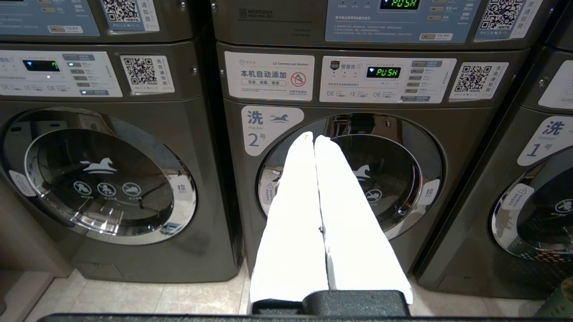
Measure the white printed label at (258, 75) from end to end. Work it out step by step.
Physical size ≈ 18.9 cm
Opposite edges: (227, 74), (313, 78)
Apparent size = √((313 - 227)² + (78 - 74)²) = 86 px
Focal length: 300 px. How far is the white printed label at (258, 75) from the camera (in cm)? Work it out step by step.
Depth = focal length × physical size / apparent size = 300 × 18.9 / 86 = 65.9 cm
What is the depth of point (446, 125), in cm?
72.2
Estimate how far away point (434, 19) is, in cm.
55.6
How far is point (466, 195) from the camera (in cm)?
90.6
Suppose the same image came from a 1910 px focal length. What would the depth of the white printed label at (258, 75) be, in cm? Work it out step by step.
Depth = focal length × physical size / apparent size = 1910 × 18.9 / 86 = 419.8 cm
